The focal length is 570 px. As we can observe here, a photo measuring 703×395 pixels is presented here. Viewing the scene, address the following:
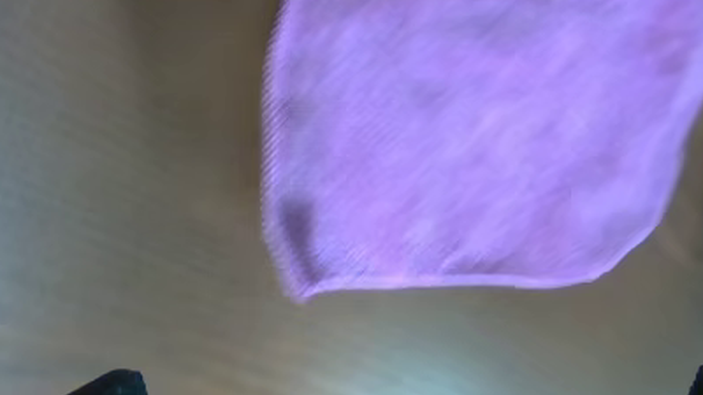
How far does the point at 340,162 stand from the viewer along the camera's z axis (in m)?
0.23

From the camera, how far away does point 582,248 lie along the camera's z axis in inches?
12.99

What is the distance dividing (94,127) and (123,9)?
0.04m

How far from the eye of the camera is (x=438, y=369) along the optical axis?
1.088ft

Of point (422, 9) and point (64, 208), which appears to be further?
point (422, 9)

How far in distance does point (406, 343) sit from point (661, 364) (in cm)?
32.7

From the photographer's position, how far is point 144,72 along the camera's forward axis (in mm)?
188

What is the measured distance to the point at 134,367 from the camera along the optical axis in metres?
0.23

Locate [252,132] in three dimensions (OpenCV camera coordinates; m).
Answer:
(-0.036, -0.024, 0.214)

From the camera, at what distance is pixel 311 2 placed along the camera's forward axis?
0.666 feet

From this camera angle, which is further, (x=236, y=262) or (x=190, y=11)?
(x=236, y=262)

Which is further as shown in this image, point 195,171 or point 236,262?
point 236,262

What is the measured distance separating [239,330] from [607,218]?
0.23 m

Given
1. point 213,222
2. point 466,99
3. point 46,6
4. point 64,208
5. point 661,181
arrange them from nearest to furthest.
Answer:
point 46,6, point 64,208, point 213,222, point 466,99, point 661,181

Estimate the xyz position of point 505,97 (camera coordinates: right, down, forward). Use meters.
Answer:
(0.074, -0.048, 0.268)

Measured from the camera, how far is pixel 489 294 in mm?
326

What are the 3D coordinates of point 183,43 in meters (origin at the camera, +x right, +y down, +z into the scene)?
(-0.053, -0.050, 0.189)

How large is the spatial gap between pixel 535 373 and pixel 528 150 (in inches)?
7.13

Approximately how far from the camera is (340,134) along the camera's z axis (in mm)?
230

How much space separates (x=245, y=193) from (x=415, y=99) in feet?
0.27

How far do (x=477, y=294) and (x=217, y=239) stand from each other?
160 millimetres

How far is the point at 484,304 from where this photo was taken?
1.073 ft

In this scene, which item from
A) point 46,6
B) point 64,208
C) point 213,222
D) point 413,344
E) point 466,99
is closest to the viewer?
point 46,6
